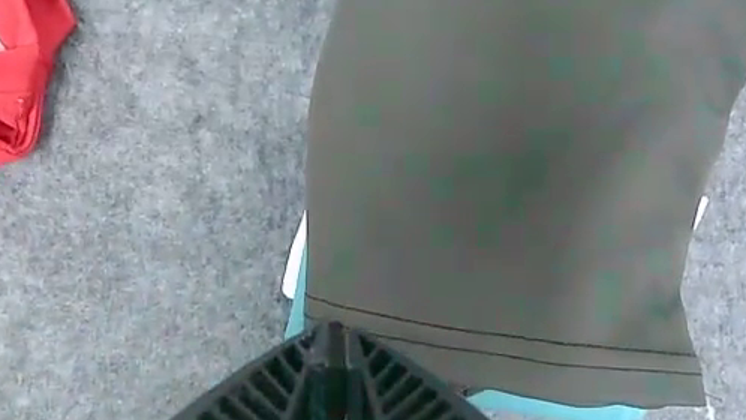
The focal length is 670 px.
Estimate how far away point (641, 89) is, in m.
0.24
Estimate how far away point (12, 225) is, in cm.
26.7
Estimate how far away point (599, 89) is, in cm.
24.3
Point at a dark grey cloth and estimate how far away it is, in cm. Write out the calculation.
Location: (523, 92)
Opposite edges: (311, 119), (699, 196)
Apparent size = sqrt((699 - 311)^2 + (196 - 119)^2) = 396 px
True size ≈ 14.5 cm
Distance from the camera = focal length * true size / apparent size = 670 * 14.5 / 396 = 24.5 cm
